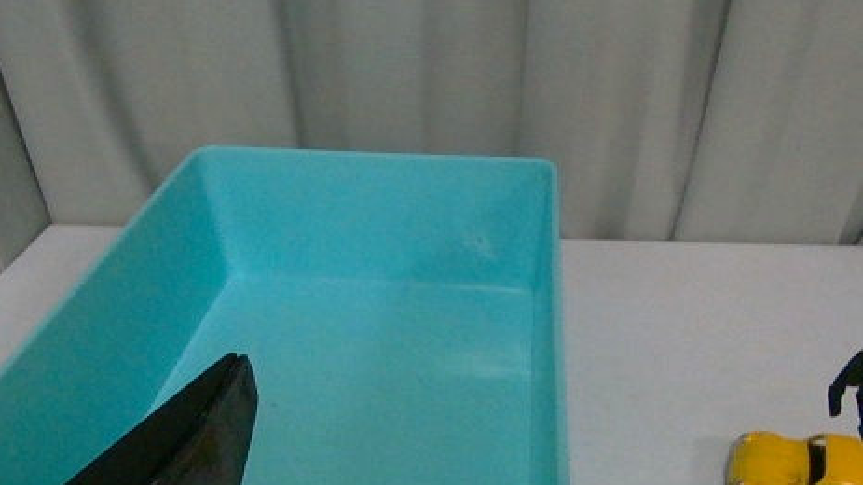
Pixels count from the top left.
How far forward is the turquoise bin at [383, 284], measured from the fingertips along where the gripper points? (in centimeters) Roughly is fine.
35 centimeters

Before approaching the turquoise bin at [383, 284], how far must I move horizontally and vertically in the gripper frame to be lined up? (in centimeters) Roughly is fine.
left 7 centimeters and down 25 centimeters

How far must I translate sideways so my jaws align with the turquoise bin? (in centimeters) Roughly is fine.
left 7 centimeters

